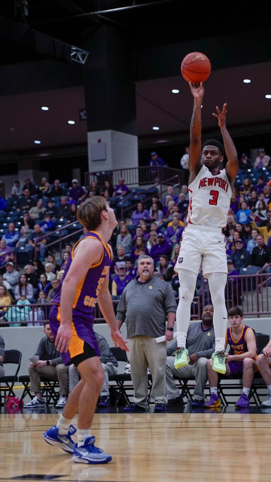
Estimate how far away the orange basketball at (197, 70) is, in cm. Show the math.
Edges: (195, 51), (195, 85)
Actual size: about 31.4 cm
Size in the image = 85 - 51 = 34 px
Focal length: about 630 px
Distance from the camera = focal length * actual size / size in the image = 630 * 31.4 / 34 = 581.8 cm
